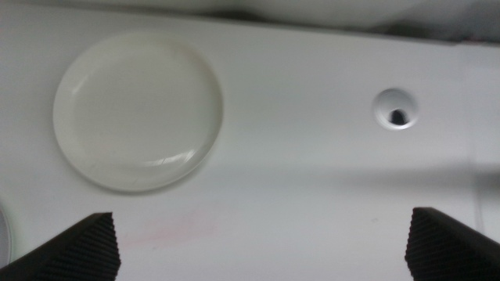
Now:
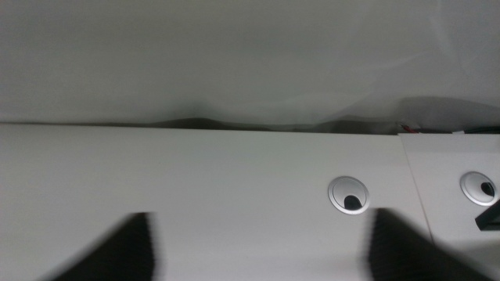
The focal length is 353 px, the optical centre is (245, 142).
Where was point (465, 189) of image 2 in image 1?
out of view
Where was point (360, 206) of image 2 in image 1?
[407, 121]
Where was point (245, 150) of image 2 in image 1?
[291, 51]
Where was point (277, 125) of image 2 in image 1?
[326, 25]
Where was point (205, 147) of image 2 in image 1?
[248, 44]
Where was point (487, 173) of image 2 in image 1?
out of view
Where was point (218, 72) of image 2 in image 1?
out of view
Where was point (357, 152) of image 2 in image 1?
[412, 62]
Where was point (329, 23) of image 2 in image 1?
out of view
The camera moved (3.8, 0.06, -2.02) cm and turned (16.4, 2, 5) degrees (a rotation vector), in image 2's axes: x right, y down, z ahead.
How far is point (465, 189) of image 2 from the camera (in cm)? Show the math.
Same point in image 1: out of view, so can't triangulate
Estimated depth ≈ 50.6 cm
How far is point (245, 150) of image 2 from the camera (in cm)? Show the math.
Same point in image 1: (291, 51)
Lens distortion: small
Corrected for the turn = (291, 51) rotated by (-16.4, -2, -5) degrees = (274, 151)
Parallax in x = 274 - 245 = 29 px
Pixels from centre = 274 - 245 = 29 px
Depth = (focal length * move right - pixels from centre * move ahead) / parallax = (353 * 3.8 - 29 * (-2.02)) / 29 = (1341.4 - (-58.58)) / 29 = 1399.98 / 29 = 48.3 cm
